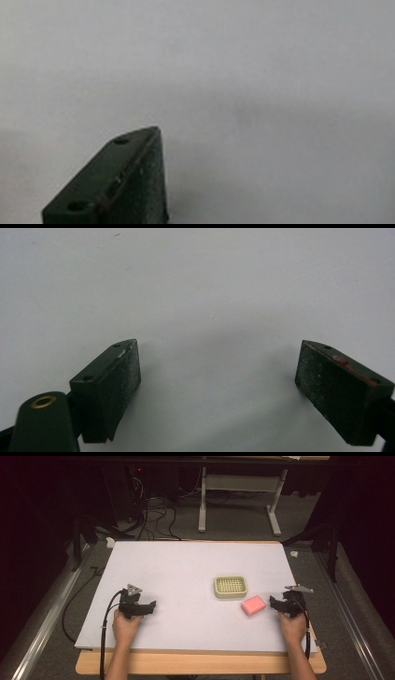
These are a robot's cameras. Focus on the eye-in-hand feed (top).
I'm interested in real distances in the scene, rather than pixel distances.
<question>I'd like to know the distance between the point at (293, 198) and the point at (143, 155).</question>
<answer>1.6 in.</answer>
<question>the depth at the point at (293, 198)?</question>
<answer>4.1 in.</answer>
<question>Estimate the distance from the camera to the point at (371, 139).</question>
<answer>4.3 in.</answer>
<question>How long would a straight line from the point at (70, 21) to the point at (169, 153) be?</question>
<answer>2.2 in.</answer>
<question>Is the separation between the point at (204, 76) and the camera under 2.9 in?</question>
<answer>Nope.</answer>
